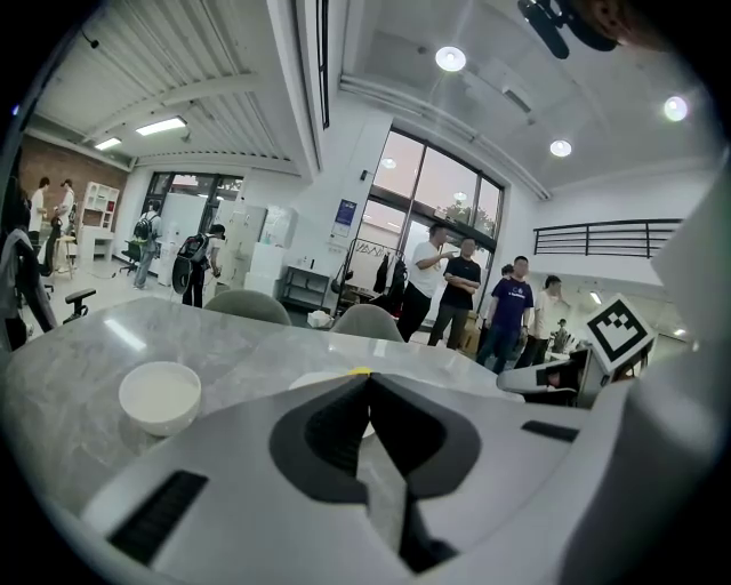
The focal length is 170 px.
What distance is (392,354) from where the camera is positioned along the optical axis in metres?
0.52

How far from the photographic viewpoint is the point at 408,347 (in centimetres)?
61.1

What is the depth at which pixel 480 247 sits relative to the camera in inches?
153.90

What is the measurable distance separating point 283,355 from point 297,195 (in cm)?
332.2

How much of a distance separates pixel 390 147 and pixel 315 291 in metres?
3.54

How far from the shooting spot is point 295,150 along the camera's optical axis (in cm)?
190.7

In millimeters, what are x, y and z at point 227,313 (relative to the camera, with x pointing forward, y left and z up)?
(458, 444, -72)

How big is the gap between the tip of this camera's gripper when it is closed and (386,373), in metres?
0.33

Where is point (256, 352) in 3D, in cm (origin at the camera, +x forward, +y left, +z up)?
(31.9, 23.7, -13.1)

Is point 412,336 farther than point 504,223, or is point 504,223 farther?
point 504,223

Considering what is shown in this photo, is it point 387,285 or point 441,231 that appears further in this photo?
point 387,285

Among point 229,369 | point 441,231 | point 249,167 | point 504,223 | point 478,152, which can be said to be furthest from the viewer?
point 504,223

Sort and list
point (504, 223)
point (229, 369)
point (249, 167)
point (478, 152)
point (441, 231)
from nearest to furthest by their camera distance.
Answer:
point (229, 369) → point (441, 231) → point (249, 167) → point (478, 152) → point (504, 223)

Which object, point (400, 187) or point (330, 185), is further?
point (400, 187)

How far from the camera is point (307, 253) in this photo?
9.797ft

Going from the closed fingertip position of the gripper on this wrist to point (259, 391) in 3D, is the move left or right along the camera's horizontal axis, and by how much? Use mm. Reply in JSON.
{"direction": "left", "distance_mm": 180}

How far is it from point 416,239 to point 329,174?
2.22 metres

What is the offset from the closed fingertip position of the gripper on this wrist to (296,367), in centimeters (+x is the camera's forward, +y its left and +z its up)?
(21.1, 15.4, -10.3)

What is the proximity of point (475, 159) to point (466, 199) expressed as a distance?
1.12m

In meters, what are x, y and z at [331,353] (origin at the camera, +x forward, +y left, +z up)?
(0.422, 0.092, -0.160)

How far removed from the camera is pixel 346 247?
122.13 inches

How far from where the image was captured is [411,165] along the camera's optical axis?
11.036 ft

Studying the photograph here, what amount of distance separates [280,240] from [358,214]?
1474mm

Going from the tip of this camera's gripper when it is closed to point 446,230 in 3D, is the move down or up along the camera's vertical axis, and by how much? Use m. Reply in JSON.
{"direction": "up", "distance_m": 0.786}

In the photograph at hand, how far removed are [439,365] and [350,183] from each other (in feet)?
11.19

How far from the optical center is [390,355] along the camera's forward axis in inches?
19.75

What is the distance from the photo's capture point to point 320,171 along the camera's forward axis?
2.83 m
